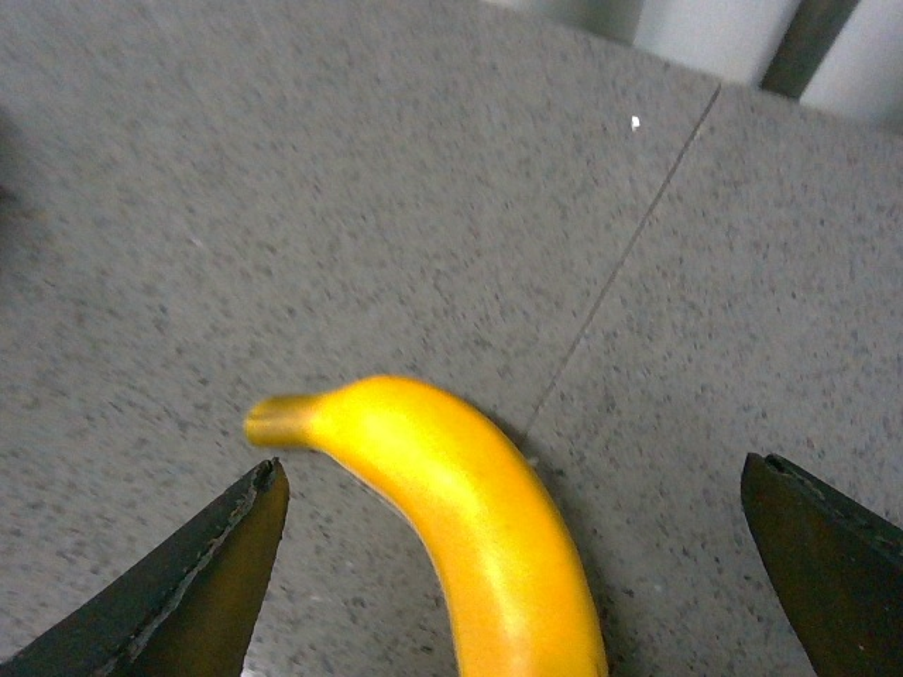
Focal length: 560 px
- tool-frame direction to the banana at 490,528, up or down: down
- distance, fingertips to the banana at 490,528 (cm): 4.6
